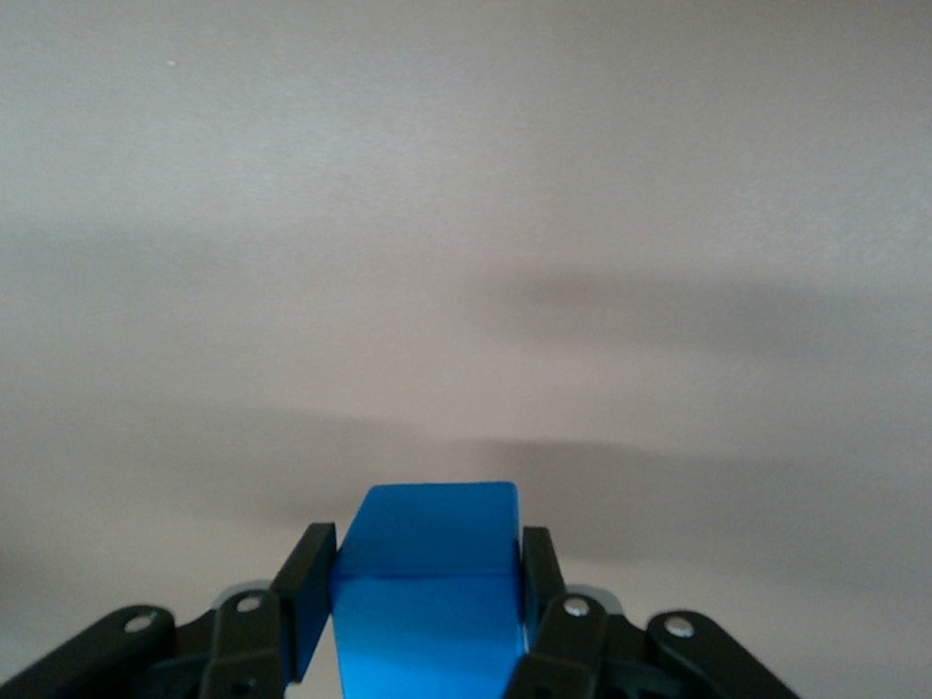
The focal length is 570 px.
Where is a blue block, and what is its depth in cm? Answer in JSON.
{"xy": [425, 578], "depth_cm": 13.6}
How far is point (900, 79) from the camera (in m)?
0.218
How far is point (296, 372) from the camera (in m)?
0.266
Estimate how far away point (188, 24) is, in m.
0.236
